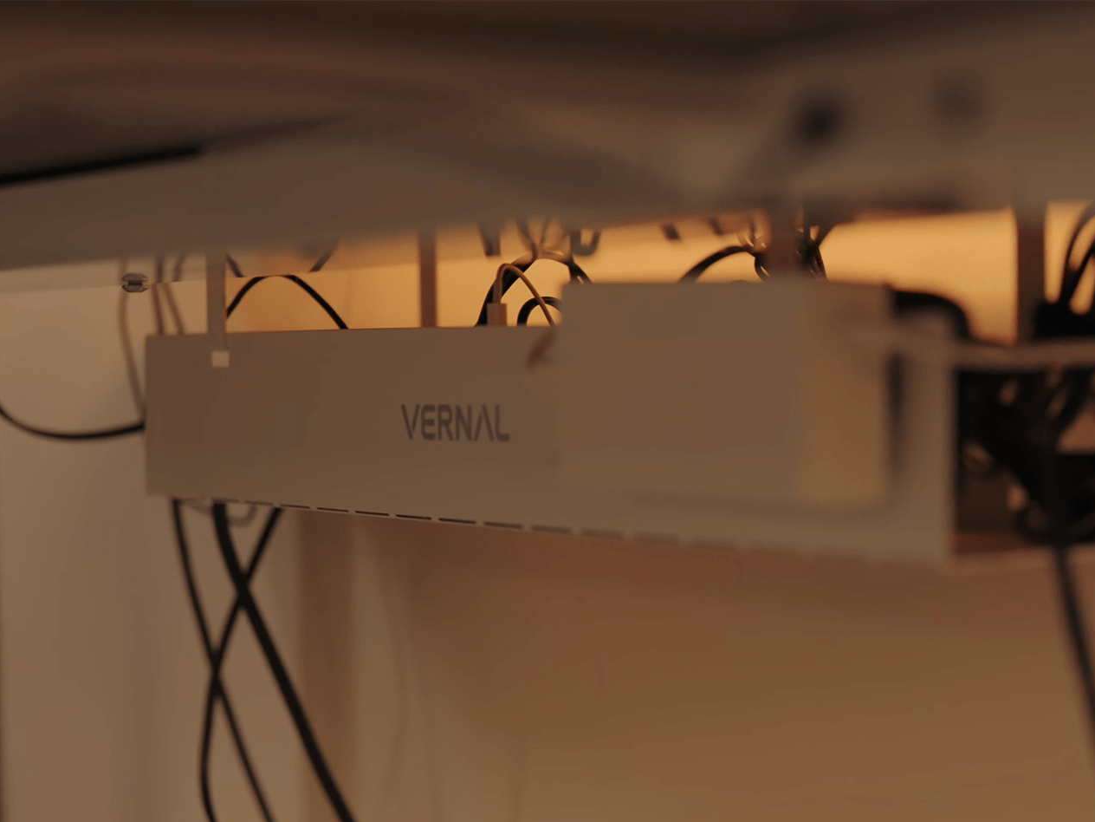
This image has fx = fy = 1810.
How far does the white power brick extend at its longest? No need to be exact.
168 millimetres.
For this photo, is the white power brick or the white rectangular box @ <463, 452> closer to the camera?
The white power brick.
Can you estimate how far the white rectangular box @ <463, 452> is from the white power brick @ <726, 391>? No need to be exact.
308 millimetres.
